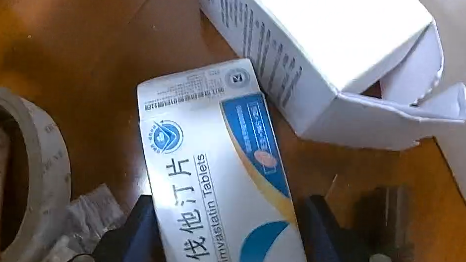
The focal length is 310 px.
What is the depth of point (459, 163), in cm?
12.3
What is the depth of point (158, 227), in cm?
11.2
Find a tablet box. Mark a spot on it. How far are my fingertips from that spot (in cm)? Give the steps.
Where the fingertips would meet: at (233, 208), depth ≈ 12.9 cm
Tablet box: at (229, 211), depth ≈ 10.8 cm
Forward = object depth - fingertip depth = 10.8 - 12.9 = -2.1 cm
Right of the fingertips ≈ -0.2 cm
Down from the fingertips ≈ -0.5 cm
Total distance = √(forward² + right² + down²) = √((-2.1)² + (-0.2)² + (-0.5)²) = 2.2 cm
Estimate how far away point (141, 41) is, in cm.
15.6
